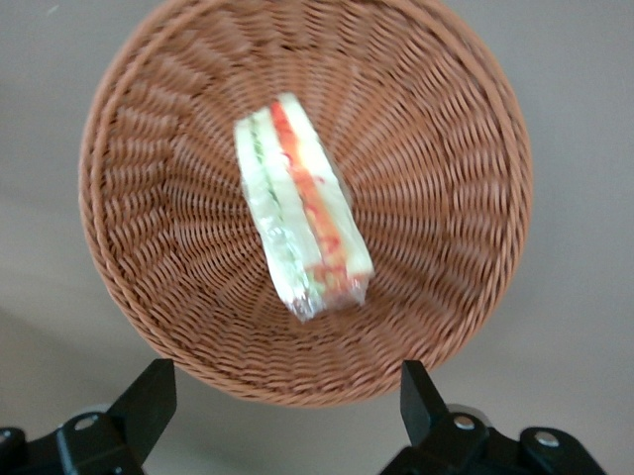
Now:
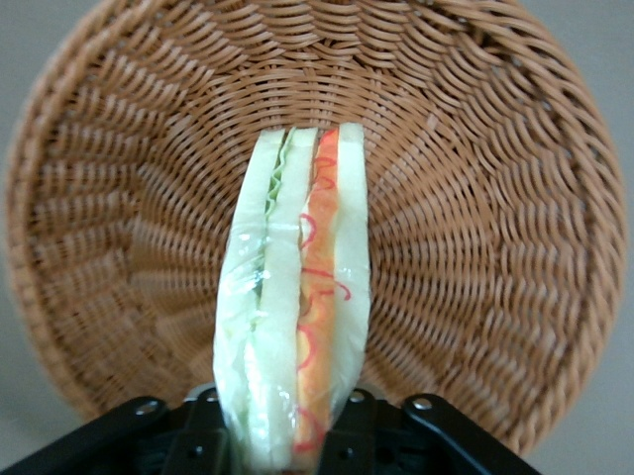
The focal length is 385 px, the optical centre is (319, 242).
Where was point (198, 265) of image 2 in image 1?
[230, 239]
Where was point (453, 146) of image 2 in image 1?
[378, 81]
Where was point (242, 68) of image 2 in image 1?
[207, 86]
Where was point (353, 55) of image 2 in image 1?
[280, 45]
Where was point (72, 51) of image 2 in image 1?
[97, 117]
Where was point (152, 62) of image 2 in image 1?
[147, 105]
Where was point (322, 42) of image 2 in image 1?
[257, 44]
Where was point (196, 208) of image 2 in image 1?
[214, 197]
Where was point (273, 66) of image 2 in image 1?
[229, 75]
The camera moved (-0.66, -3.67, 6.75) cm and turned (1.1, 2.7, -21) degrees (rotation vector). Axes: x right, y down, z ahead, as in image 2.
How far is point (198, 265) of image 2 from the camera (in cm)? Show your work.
In image 1: (230, 239)
Lens distortion: small
Corrected for the turn = (230, 239) rotated by (-1.1, -2.7, 21) degrees = (217, 211)
Shift in y = 211 - 265 = -54 px
Pixels from centre = 211 - 242 = -31 px
Depth = (focal length · move down - pixels from centre · move ahead) / shift = (385 · (-3.67) - (-31) · 6.75) / (-54) = (-1412.95 - (-209.25)) / (-54) = -1203.7 / (-54) = 22.3 cm
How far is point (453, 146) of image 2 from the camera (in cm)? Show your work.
In image 1: (378, 81)
Lens distortion: small
Corrected for the turn = (378, 81) rotated by (-1.1, -2.7, 21) degrees = (411, 119)
Shift in x = 411 - 453 = -42 px
Pixels from centre = 411 - 319 = 92 px
Depth = (focal length · move right - pixels from centre · move ahead) / shift = (385 · (-0.66) - 92 · 6.75) / (-42) = (-254.1 - 621) / (-42) = -875.1 / (-42) = 20.8 cm
